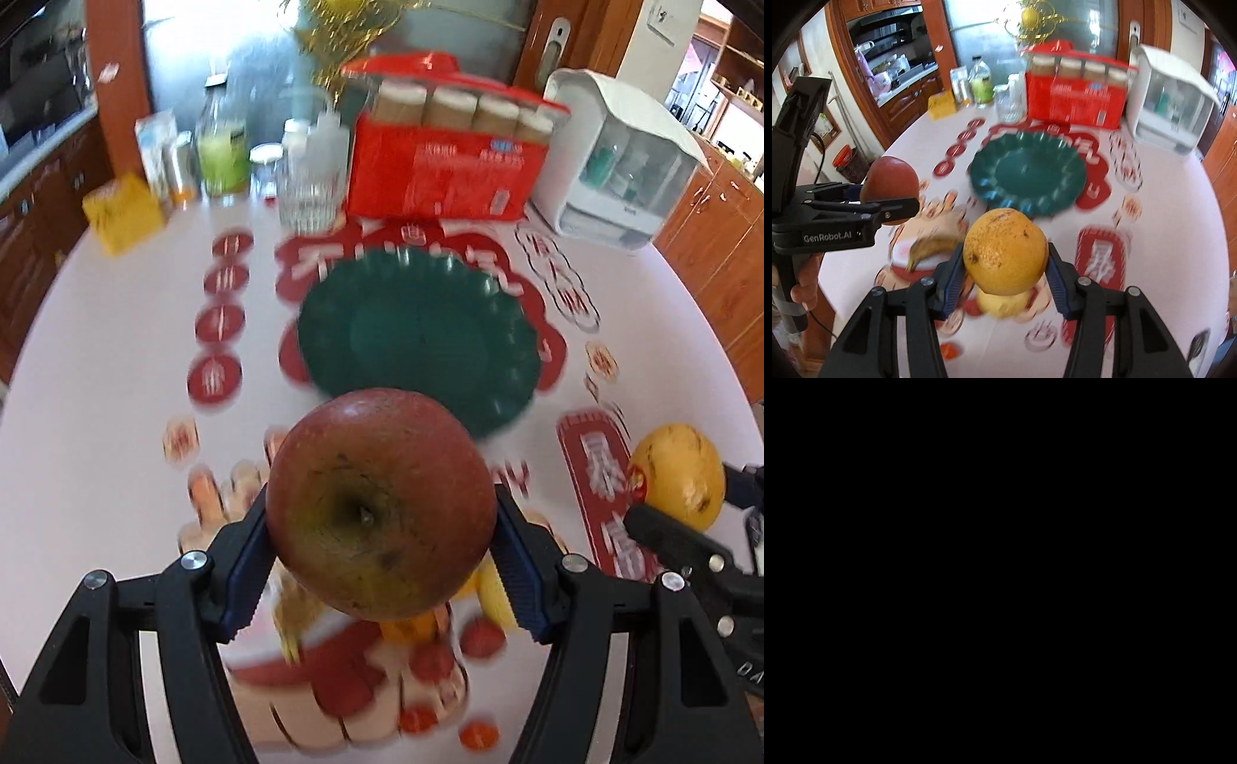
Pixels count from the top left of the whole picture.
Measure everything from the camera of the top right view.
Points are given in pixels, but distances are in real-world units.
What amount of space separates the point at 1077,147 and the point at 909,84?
60.42 inches

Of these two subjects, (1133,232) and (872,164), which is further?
(1133,232)

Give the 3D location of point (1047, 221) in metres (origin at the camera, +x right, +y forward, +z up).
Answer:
(0.075, 0.309, -0.038)

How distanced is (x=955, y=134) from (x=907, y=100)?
120.9cm

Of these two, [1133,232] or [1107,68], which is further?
[1107,68]

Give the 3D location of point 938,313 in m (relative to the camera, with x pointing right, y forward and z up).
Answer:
(-0.030, 0.063, -0.050)

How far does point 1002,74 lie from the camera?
538 mm

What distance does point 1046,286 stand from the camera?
24.5 centimetres

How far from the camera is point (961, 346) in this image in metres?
0.200

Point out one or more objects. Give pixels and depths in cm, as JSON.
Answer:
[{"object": "yellow pear", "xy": [1002, 305], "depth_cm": 18.7}, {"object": "apple", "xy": [890, 182], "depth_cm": 13.3}, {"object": "brown banana", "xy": [931, 247], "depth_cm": 27.0}, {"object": "dark green scalloped plate", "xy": [1028, 175], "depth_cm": 36.3}]

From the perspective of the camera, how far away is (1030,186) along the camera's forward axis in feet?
1.138

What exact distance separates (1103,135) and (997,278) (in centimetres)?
49.7

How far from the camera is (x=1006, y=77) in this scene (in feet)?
1.772

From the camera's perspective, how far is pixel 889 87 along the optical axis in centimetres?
100.1

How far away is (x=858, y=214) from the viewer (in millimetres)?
88

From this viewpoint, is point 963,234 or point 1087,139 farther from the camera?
point 1087,139

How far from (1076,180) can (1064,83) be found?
0.843ft

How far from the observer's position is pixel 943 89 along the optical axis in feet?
5.195
